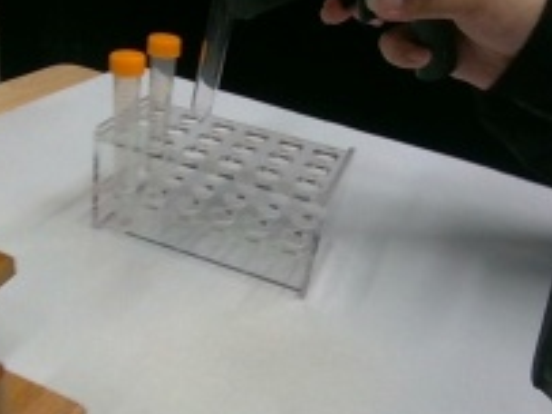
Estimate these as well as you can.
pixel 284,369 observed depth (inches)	12.5
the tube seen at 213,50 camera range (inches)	13.7
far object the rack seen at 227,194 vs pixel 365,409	rack seen at 227,194
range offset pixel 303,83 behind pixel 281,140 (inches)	26.2
